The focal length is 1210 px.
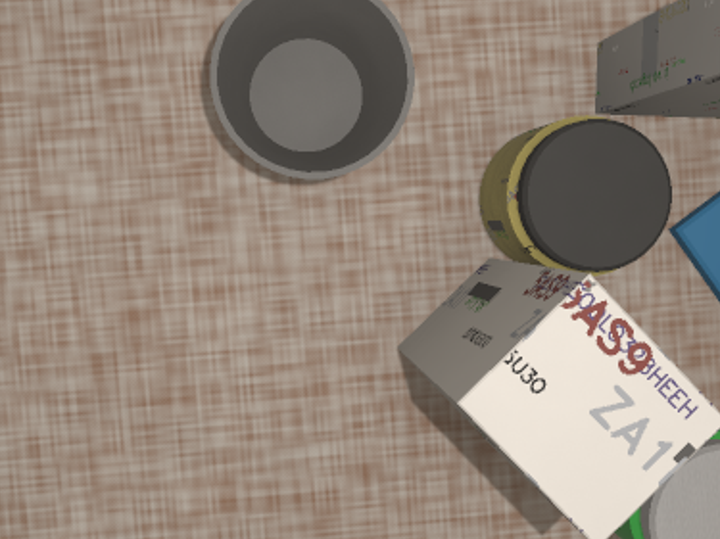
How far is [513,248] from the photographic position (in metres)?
0.567

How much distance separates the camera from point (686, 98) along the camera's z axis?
0.533 m

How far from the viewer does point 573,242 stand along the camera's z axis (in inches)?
20.49

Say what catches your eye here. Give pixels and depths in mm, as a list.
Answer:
- cup [312, 75]: 599 mm
- jar [576, 196]: 520 mm
- box [563, 388]: 425 mm

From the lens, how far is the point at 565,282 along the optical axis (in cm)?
44.2

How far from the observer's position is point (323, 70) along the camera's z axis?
59.9 centimetres

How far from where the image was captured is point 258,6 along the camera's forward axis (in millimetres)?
529

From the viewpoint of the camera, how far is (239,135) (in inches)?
20.57
